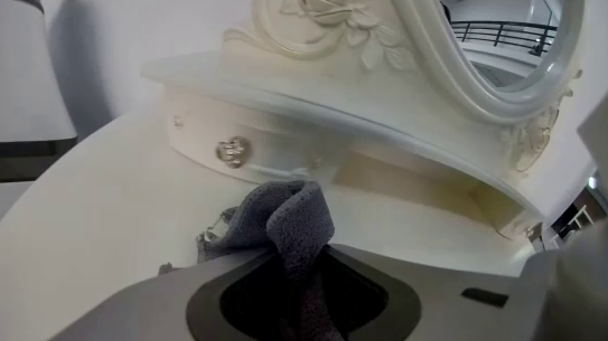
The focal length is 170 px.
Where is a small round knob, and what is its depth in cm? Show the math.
Pixel: (233, 150)
Endpoints: (225, 141), (245, 161)
Size in the image = √((245 − 225)² + (161 − 141)²) = 28 px
Real size ≈ 2.1 cm
Depth = focal length × real size / size in the image = 170 × 2.1 / 28 = 12.8 cm
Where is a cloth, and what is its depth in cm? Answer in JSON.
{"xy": [292, 218], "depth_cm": 8.8}
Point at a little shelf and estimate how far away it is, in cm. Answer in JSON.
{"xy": [311, 98], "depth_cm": 10.2}
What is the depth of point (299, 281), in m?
0.088
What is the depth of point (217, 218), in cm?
12.0
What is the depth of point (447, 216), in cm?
19.9
